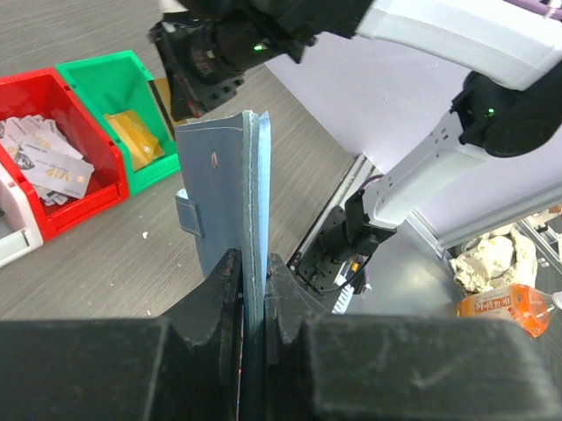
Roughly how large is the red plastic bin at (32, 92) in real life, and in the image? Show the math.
True size ≈ 18.3 cm
Opposite edges: (3, 77), (94, 214)
Size in pixels = √((94 - 3)² + (214 - 77)²) = 164 px
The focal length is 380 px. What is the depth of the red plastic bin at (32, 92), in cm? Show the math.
Depth = focal length · true size / size in pixels = 380 · 18.3 / 164 = 42.4 cm
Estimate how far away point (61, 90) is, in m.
0.460
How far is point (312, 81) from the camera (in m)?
0.847
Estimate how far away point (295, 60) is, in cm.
33.4
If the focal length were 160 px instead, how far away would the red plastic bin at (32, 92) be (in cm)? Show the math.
Depth = focal length · true size / size in pixels = 160 · 18.3 / 164 = 17.9 cm
